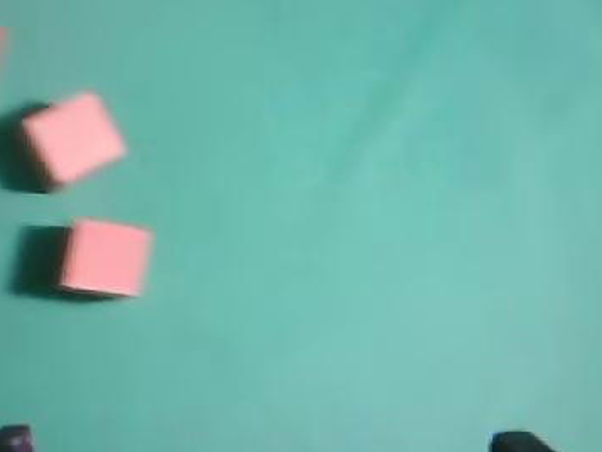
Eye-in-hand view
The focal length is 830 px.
How wide do my fingers need to spread to hold the cubes (cm)? Format: JSON
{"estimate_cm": 3.7}

Can you see whether the desk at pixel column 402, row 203 or the cubes is farther from the camera? Format: JSON
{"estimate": "desk"}

